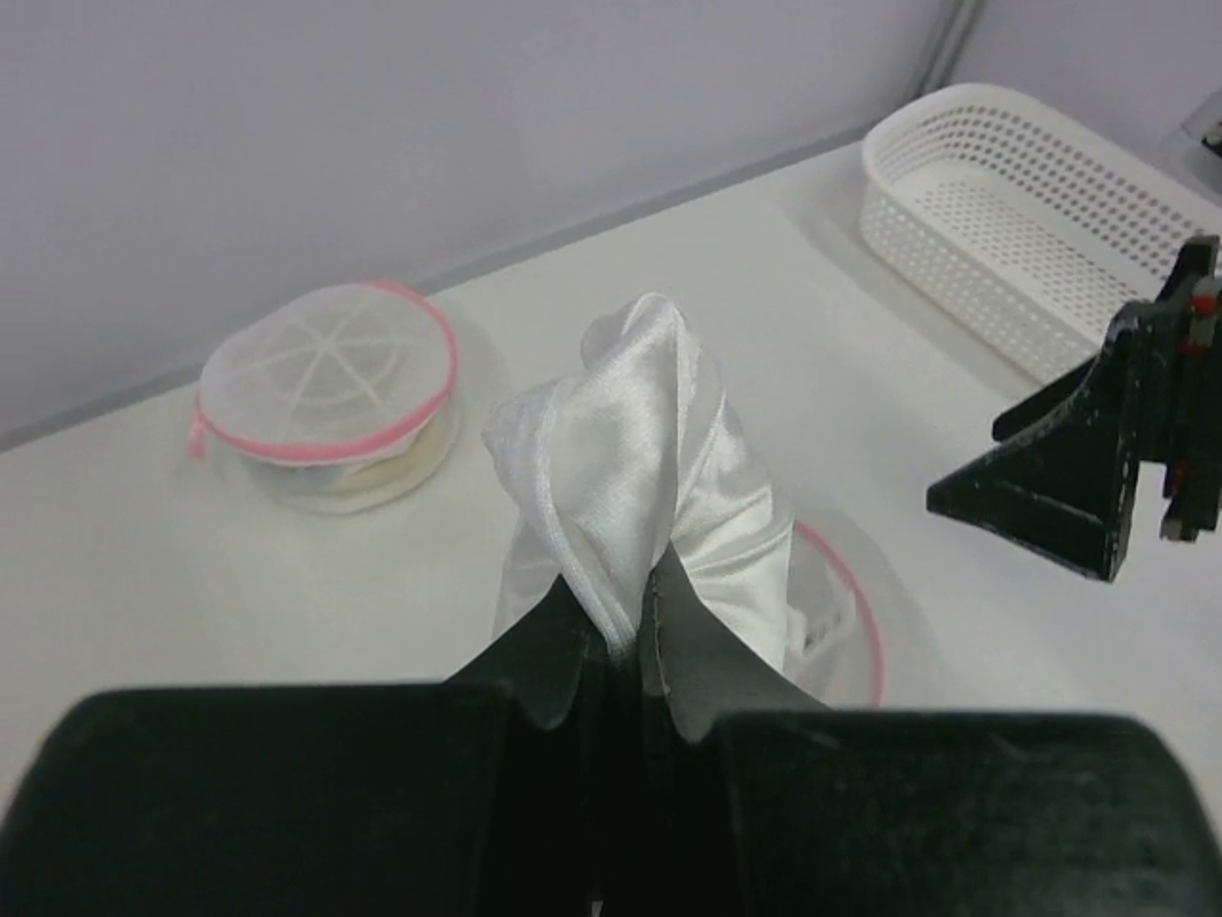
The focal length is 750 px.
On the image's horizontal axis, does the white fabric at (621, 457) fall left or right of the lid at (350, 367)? right
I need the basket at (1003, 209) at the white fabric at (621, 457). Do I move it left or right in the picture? left
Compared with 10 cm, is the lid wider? Yes
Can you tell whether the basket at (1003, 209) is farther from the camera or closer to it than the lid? farther
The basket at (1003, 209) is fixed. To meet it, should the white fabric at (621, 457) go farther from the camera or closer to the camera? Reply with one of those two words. farther
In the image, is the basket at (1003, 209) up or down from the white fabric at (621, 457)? up
